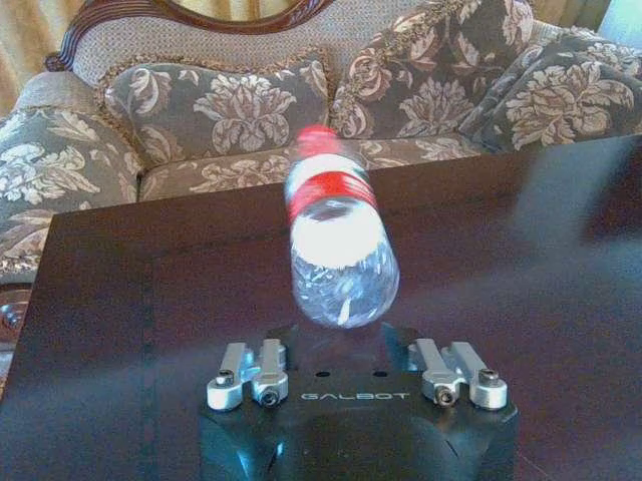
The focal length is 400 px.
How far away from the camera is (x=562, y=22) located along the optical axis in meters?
2.346

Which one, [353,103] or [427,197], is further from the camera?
[353,103]

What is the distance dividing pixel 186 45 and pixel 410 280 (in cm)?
125.2

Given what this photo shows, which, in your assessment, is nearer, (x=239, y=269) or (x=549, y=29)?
(x=239, y=269)

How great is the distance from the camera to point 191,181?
109.5cm

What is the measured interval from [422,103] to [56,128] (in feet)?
3.518

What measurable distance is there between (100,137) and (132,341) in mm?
932

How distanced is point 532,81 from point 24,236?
1282mm

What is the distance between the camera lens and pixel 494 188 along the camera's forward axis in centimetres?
39.0

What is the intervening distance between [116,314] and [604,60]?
1.350 meters

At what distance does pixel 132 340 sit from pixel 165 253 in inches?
3.08

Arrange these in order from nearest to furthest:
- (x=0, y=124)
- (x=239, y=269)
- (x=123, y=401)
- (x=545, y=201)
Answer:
(x=123, y=401), (x=239, y=269), (x=545, y=201), (x=0, y=124)

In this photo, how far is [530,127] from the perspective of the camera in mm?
1124

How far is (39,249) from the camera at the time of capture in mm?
611

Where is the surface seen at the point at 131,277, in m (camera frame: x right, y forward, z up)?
(-0.136, 0.280, -0.023)

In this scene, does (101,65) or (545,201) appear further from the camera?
(101,65)

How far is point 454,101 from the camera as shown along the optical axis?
137.6 cm

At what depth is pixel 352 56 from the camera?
1360 mm

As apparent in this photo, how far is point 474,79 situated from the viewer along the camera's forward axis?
1.364 metres

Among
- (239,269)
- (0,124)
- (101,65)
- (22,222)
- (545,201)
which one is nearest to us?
(239,269)

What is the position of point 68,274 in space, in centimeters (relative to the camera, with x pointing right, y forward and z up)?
(-18.0, 27.8, -2.0)

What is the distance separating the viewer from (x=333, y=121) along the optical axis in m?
1.341

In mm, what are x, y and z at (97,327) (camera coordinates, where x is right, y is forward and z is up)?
(-141, 246, -51)
